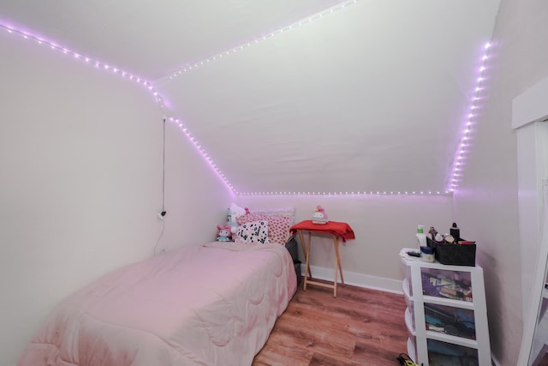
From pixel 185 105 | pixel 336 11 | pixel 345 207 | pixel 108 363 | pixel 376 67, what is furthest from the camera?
pixel 345 207

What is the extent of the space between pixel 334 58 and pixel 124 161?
6.45 feet

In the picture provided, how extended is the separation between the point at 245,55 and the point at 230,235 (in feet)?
7.07

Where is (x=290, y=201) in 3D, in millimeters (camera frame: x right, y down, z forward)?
(236, 266, 3104)

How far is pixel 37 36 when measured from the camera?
57.2 inches

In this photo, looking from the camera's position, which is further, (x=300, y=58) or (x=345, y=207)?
(x=345, y=207)

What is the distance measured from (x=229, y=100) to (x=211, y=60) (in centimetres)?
38

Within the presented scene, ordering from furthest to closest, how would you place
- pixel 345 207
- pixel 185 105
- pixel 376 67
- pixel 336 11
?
pixel 345 207, pixel 185 105, pixel 376 67, pixel 336 11

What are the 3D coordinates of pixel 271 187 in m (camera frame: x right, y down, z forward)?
(-0.04, 0.06, 3.10)

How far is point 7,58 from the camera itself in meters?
1.35

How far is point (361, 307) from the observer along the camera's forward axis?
2234 mm

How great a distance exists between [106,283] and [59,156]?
3.22 ft

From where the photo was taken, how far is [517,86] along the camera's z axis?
45.2 inches

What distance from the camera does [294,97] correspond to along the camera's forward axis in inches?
75.5

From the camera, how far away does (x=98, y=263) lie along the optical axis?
1.77 m

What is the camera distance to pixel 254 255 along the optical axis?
216 cm

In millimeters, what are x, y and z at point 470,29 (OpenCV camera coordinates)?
(1200, -936, 1344)

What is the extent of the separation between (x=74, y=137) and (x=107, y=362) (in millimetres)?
1510

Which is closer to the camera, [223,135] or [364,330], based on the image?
[364,330]

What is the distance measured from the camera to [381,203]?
8.52 ft

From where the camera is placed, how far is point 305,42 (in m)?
1.53

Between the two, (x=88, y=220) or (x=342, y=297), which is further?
(x=342, y=297)

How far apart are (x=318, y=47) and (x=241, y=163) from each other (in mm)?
1651
